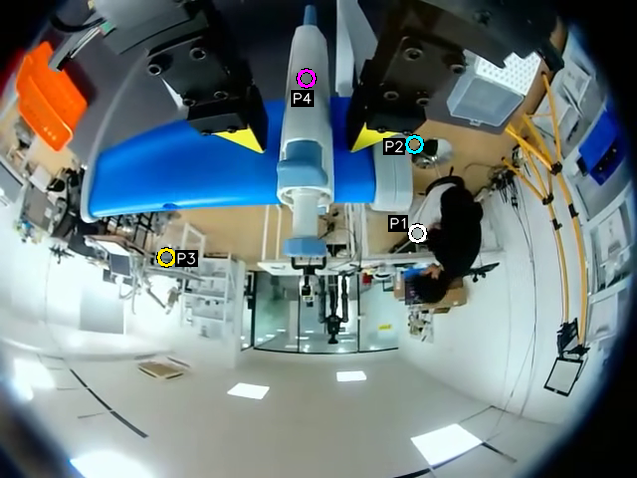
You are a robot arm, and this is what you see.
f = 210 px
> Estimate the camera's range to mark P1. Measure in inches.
54.6 inches
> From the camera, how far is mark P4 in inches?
3.4 inches
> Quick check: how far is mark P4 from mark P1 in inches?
60.2 inches
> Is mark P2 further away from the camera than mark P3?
Nope
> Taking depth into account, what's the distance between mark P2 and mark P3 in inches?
187.2 inches
